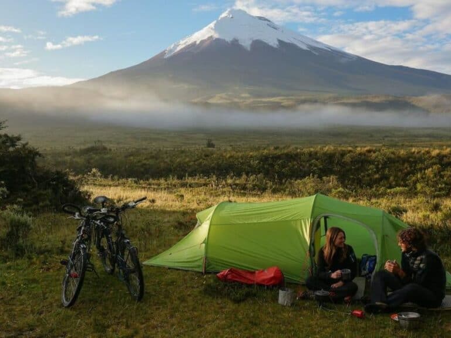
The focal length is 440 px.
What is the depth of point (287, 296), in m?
6.520
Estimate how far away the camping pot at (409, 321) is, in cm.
563.7
